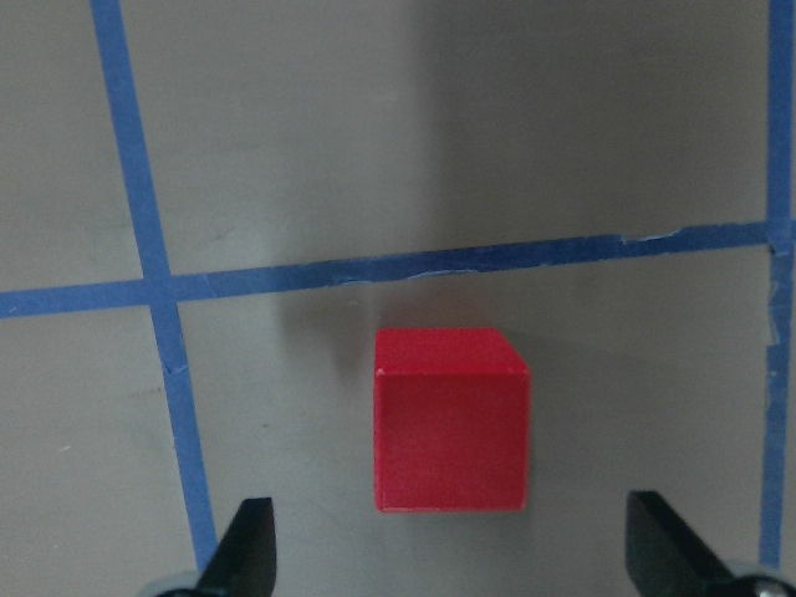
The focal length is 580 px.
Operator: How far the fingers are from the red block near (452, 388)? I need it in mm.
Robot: My estimate: 35 mm.
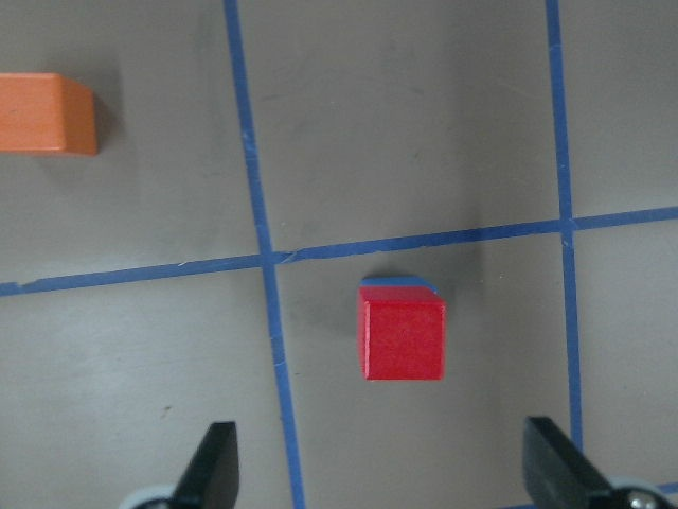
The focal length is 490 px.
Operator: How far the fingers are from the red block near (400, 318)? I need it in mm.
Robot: My estimate: 138 mm.
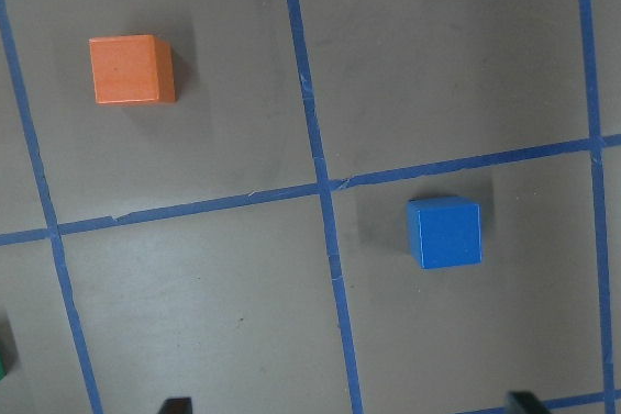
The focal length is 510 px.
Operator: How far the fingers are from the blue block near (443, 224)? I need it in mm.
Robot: My estimate: 266 mm.
